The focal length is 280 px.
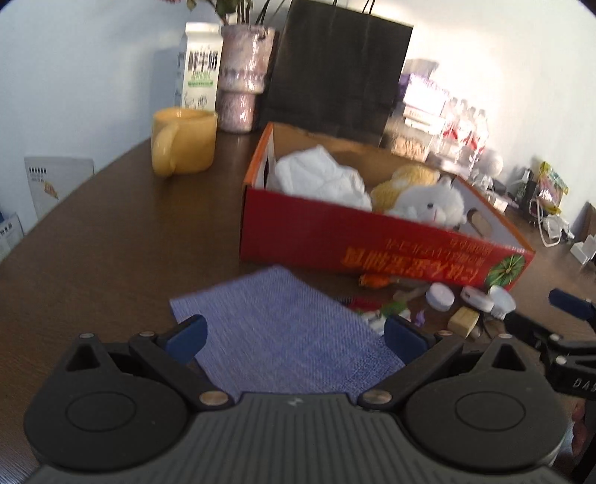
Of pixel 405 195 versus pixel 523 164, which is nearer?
pixel 405 195

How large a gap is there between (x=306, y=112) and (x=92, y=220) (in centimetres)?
45.0

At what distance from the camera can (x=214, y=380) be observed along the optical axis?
0.143 meters

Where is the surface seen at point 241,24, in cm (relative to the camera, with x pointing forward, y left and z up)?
(40.6, 10.8, 44.1)

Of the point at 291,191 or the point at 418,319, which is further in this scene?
the point at 291,191

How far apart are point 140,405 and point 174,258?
18.8 centimetres

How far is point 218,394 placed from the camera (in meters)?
0.061

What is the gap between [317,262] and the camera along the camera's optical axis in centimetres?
23.8

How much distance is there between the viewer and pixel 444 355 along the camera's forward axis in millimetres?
77

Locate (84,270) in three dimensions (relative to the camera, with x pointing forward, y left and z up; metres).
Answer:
(0.187, 0.180, -0.018)

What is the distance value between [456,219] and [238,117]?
47.5 centimetres

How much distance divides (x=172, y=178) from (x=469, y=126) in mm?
706

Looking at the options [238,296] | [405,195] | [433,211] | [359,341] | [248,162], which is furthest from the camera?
[248,162]

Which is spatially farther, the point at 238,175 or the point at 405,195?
the point at 238,175

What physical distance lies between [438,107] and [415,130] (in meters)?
0.075

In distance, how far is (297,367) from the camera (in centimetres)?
15.9

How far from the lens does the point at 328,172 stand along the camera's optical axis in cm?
26.5

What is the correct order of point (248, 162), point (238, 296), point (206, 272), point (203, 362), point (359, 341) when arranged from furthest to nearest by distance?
1. point (248, 162)
2. point (206, 272)
3. point (238, 296)
4. point (359, 341)
5. point (203, 362)

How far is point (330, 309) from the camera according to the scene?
0.200m

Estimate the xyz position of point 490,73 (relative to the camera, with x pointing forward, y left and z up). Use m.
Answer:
(0.501, -0.528, 0.477)

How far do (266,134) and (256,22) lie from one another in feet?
1.025

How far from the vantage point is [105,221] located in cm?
24.1

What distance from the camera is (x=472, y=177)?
25.97 inches
